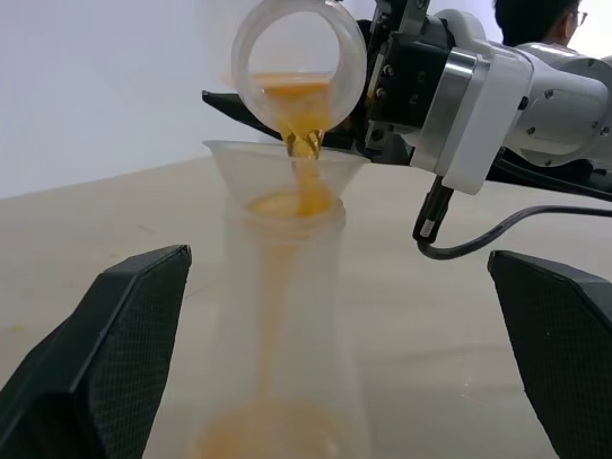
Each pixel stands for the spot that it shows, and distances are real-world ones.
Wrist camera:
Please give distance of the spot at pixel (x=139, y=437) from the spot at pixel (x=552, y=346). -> 71 millimeters
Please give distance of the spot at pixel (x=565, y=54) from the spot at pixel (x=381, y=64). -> 109 millimeters
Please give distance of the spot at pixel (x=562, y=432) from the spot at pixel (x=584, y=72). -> 200 millimeters
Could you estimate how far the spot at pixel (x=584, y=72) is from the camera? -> 213 millimeters
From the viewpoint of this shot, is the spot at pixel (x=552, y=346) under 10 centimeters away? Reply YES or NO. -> YES
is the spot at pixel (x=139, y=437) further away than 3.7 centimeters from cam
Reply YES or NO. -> YES
